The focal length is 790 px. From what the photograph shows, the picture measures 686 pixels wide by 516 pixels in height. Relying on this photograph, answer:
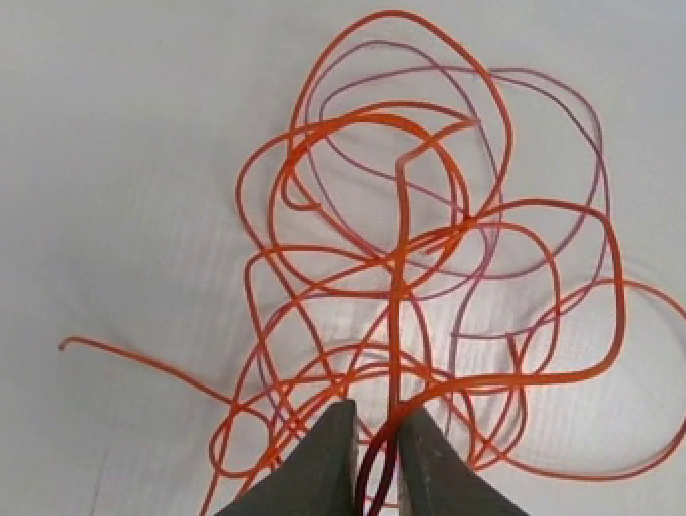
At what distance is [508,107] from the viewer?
29.1 centimetres

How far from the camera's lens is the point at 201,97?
0.914 ft

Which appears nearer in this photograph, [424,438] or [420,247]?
[424,438]

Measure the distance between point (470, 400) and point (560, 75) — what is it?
0.125 meters

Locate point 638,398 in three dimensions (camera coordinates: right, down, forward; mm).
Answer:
(114, 54, 294)

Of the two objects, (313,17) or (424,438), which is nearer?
(424,438)

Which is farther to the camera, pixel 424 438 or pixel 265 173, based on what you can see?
pixel 265 173

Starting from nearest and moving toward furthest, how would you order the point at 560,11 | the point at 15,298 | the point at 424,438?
1. the point at 424,438
2. the point at 15,298
3. the point at 560,11

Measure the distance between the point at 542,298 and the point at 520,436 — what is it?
5.2cm

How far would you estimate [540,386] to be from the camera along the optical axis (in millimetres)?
289

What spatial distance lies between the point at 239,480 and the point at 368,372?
6.0 centimetres

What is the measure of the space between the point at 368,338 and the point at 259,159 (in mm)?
73

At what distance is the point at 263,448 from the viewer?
0.908ft

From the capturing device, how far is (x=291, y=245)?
10.98 inches

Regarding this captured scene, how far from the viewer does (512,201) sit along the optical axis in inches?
11.42

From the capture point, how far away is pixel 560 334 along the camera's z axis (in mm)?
291

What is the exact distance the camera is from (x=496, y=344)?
0.944ft

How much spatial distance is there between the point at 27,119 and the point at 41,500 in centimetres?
12.9

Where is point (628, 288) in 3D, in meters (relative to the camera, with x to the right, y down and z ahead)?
(0.109, 0.011, 0.295)

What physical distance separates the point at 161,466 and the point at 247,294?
2.65 inches

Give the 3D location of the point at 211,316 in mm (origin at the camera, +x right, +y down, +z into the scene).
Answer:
(-45, 21, 276)

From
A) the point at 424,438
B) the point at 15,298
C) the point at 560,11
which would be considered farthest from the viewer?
the point at 560,11

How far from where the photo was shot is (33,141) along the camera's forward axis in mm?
272
